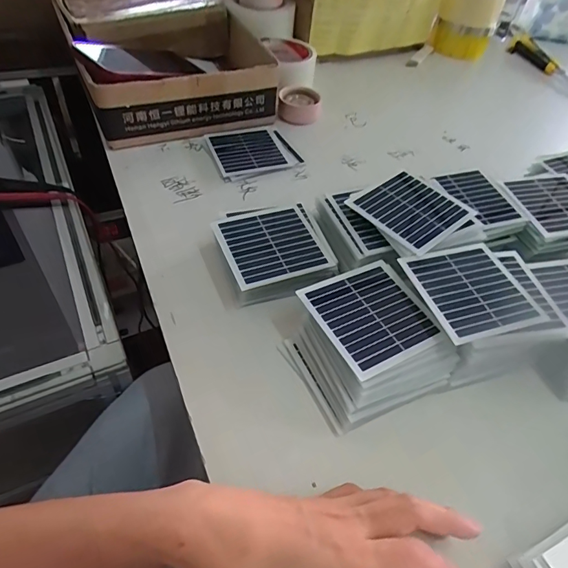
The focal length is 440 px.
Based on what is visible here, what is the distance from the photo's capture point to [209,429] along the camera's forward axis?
0.32m

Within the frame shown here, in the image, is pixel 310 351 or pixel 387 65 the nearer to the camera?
pixel 310 351

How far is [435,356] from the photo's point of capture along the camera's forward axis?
336 millimetres

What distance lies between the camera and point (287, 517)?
237mm

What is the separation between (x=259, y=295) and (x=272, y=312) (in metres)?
0.02

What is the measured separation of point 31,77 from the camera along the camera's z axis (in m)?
0.78

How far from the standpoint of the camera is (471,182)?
464mm

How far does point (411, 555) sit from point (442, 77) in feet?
2.60

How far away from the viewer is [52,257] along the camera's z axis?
782 mm

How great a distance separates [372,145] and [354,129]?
45 mm

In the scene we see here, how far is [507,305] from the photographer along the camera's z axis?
35.5cm

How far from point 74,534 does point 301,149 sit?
482 mm

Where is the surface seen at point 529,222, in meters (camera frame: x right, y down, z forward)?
(0.243, -0.061, 0.437)

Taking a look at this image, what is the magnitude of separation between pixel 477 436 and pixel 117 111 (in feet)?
1.64

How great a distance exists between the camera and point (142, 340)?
0.92m

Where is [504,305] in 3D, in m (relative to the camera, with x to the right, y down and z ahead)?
(0.178, 0.017, 0.355)

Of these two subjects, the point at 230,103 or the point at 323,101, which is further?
the point at 323,101

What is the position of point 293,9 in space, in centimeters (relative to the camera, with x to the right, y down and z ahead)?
(1.6, -46.0, 73.9)

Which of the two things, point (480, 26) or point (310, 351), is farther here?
point (480, 26)

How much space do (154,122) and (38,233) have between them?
34.2cm

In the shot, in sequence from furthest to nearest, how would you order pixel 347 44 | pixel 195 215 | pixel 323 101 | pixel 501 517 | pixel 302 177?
pixel 347 44
pixel 323 101
pixel 302 177
pixel 195 215
pixel 501 517

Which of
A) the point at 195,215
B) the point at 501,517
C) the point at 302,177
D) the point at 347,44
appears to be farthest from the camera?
the point at 347,44

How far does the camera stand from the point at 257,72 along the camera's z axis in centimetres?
55.9
